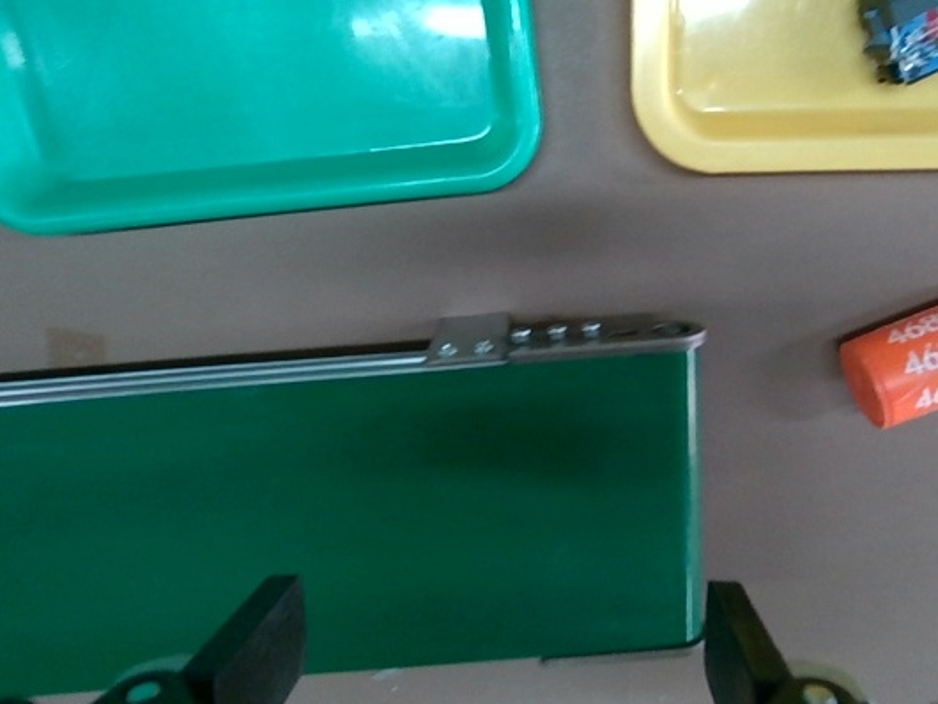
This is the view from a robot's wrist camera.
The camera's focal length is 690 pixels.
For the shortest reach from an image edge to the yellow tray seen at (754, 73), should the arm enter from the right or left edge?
right
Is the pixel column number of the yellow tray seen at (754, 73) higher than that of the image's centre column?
yes
